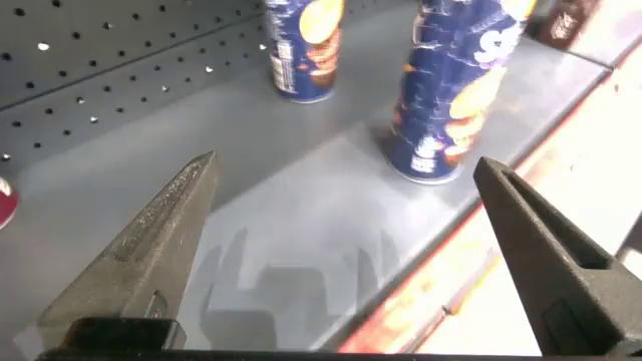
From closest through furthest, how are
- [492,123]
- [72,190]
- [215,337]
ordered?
[215,337]
[72,190]
[492,123]

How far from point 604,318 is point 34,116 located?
0.37m

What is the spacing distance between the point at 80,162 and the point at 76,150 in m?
0.02

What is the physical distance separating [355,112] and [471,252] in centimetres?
17.9

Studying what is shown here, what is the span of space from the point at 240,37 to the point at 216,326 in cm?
29.9

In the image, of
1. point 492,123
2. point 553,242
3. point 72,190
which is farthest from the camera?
point 492,123

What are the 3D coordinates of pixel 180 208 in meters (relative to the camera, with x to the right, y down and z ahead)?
(-0.040, 0.007, 0.093)

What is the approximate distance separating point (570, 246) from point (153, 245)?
107mm

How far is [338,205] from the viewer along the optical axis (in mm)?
265

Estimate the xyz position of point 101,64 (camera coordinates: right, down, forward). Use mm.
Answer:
(-193, -106, 286)

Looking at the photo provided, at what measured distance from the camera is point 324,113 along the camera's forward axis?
0.34 meters

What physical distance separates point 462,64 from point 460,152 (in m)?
0.08

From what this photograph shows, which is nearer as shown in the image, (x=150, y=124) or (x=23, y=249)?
(x=23, y=249)

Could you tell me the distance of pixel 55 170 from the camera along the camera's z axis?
278 mm

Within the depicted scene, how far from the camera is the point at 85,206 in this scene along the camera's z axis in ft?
0.82

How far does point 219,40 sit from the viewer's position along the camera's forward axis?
1.139 ft

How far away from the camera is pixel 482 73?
0.21 meters

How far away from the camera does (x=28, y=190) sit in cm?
26.3

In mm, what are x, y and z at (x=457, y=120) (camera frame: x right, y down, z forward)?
(101, -47, 237)

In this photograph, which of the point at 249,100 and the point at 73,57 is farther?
the point at 249,100

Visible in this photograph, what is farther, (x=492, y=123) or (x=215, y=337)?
(x=492, y=123)

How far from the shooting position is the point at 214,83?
0.37 metres

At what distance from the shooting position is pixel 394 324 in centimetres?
21.4
